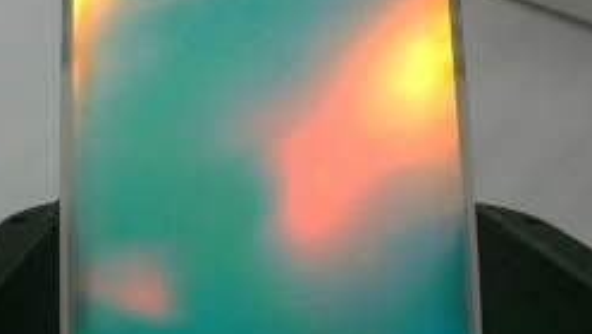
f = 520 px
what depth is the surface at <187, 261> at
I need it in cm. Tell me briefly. The distance from the camera to the surface at <187, 261> is 7.8cm.
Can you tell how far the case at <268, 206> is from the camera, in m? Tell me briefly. Relative to the camera, the case at <268, 206> sits at a depth of 0.081m.
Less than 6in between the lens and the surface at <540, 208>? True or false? False
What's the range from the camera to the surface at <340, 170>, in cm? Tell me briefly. The surface at <340, 170> appears at a camera distance of 8.3cm.
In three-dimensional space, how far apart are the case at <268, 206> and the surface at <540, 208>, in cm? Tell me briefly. Straight-line distance, the case at <268, 206> to the surface at <540, 208>: 18.0cm.
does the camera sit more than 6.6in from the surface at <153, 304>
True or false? False
